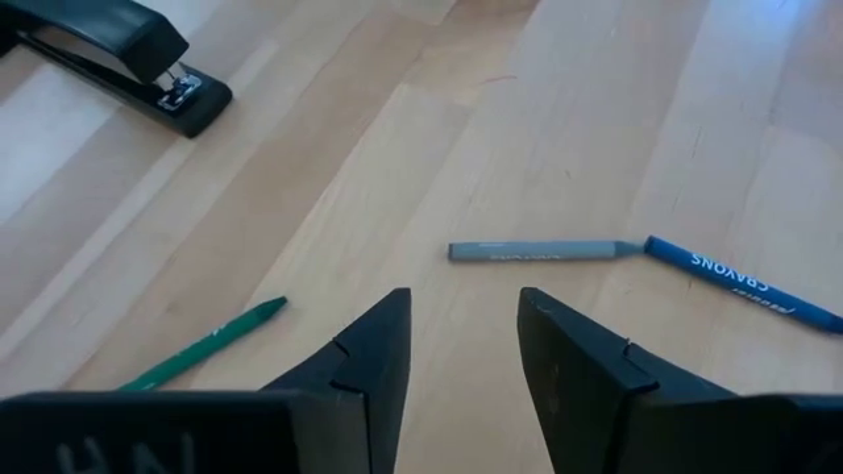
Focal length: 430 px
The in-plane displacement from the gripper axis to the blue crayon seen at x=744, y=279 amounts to 13.0 cm right and 2.4 cm down.
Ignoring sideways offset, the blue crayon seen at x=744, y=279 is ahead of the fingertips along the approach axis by 7.2 cm.
